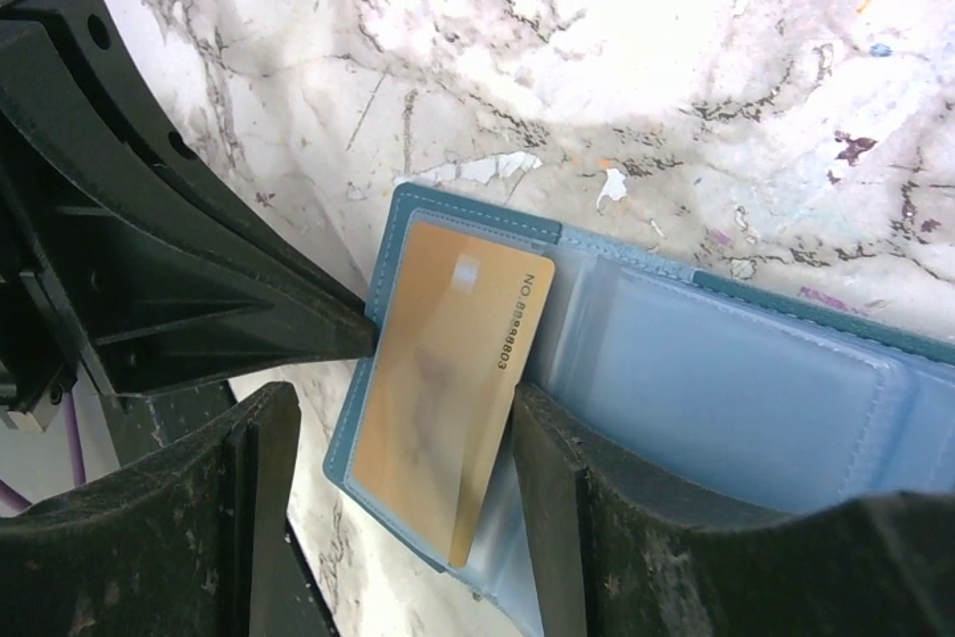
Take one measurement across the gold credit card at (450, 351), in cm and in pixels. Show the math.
Physical span: about 8.6 cm
Edges: (400, 517), (484, 240)
Span in the image = sqrt((484 - 400)^2 + (517 - 240)^2) = 289 px
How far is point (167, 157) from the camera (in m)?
0.154
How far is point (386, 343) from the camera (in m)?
0.179
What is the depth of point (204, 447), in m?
0.098
